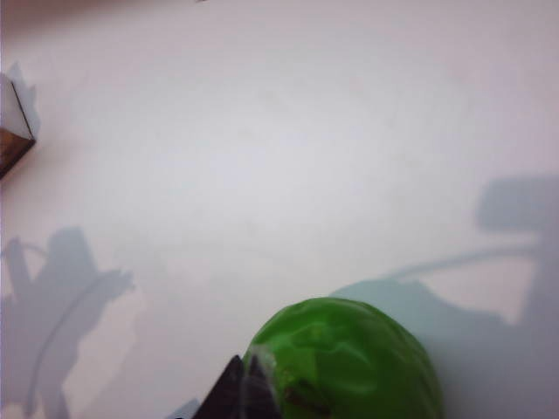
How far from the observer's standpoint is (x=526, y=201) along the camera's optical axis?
0.184 metres

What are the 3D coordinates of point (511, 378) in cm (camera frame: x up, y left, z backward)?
(-7.2, -9.6, -16.9)

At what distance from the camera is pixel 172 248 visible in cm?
26.2

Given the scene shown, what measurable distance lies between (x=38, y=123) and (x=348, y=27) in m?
0.285

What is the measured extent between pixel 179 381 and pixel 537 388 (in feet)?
0.599

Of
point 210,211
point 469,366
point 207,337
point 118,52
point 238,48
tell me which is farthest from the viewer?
point 118,52

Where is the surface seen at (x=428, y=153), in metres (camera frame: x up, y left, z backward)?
(0.029, -0.075, -0.208)

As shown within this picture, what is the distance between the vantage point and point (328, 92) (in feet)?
0.796

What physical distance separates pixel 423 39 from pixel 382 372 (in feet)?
0.600

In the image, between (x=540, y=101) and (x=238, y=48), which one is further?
(x=238, y=48)

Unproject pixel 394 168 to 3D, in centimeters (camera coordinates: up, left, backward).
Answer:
(2.2, -5.9, -21.3)

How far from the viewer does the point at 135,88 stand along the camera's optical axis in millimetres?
316

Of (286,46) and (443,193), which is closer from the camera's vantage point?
(443,193)

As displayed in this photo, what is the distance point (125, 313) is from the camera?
264 millimetres

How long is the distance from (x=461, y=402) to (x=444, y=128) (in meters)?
0.131

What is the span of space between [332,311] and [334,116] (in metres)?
0.131

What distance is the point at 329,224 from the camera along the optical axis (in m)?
0.220

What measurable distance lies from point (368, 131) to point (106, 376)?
22.5cm

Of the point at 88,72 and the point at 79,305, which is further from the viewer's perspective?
the point at 88,72

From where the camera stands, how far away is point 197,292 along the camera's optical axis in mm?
245

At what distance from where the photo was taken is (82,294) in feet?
0.933

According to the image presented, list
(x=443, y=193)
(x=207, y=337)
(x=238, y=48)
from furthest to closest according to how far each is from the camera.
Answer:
1. (x=238, y=48)
2. (x=207, y=337)
3. (x=443, y=193)

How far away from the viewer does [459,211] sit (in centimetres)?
19.4
